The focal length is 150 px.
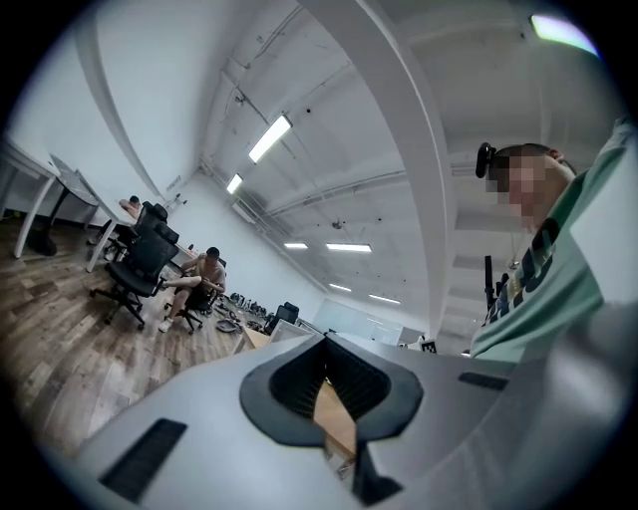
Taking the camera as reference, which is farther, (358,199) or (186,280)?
(358,199)

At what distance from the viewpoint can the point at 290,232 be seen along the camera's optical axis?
19.923 ft

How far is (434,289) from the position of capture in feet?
5.793

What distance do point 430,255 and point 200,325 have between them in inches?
128.65

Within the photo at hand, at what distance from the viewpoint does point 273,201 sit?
450.9cm

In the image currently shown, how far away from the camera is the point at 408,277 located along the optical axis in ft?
15.424

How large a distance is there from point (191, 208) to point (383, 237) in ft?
19.931

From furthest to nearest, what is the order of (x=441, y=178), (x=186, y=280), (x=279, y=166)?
(x=279, y=166) → (x=186, y=280) → (x=441, y=178)

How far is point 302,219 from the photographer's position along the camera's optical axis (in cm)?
492.9

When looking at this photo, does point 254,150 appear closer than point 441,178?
No

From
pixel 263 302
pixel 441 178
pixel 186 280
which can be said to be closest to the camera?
pixel 441 178

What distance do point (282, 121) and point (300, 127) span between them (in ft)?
2.327

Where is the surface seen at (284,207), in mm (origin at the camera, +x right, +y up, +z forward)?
(-1076, 1430, 4159)

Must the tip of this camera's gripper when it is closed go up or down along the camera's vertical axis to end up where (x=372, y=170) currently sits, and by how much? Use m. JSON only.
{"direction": "up", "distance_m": 1.489}

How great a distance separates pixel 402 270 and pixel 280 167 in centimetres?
459.1

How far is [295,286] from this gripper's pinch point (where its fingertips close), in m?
7.034

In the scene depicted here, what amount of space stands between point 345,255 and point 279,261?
2832 millimetres

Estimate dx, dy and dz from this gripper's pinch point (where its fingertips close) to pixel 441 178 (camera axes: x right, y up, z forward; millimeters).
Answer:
(733, 542, 619)

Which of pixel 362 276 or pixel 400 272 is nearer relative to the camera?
pixel 400 272

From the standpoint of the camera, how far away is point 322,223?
456.6cm

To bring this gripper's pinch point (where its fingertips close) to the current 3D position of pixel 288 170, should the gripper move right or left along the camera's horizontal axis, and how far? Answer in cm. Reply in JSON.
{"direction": "left", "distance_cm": 76.1}

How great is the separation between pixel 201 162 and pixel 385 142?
210.75 inches

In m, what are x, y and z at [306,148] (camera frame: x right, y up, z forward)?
(-0.281, 1.981, 2.396)

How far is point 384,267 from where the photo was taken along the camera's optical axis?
499.8 centimetres

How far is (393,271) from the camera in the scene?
4869 millimetres

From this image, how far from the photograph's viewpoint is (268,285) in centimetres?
602.5

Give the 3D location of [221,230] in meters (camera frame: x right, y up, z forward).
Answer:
(-3.581, 0.950, 4.770)
